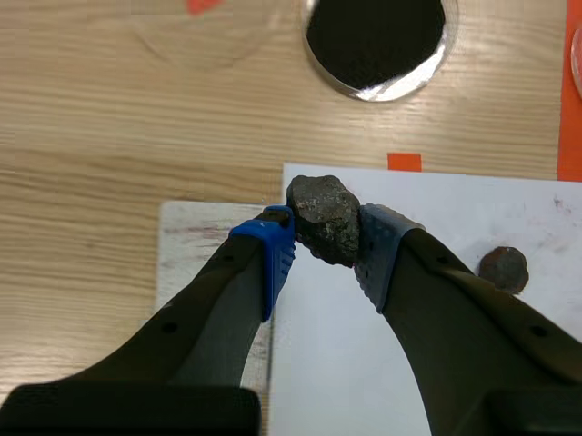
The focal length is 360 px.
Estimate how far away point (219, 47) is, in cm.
20.5
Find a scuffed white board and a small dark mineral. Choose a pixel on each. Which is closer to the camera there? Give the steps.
Scuffed white board: at (342, 379), depth ≈ 20.0 cm
Small dark mineral: at (326, 209), depth ≈ 14.2 cm
Depths: 14.2 < 20.0
Closer to the camera: small dark mineral
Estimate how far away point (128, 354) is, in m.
0.07
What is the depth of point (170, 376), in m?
0.06
